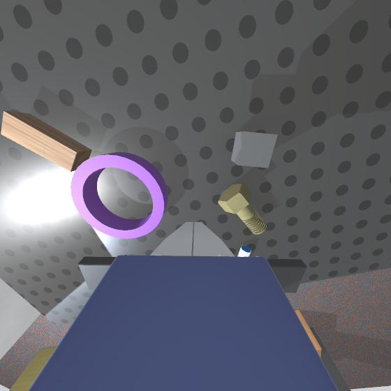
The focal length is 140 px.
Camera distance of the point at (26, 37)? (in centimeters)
12.5 cm
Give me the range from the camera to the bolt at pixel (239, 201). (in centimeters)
14.9 cm
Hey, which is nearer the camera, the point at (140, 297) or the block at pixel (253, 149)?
the point at (140, 297)
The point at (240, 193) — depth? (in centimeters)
14.7 cm
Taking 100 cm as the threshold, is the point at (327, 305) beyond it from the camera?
yes
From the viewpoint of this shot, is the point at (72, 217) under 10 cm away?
no
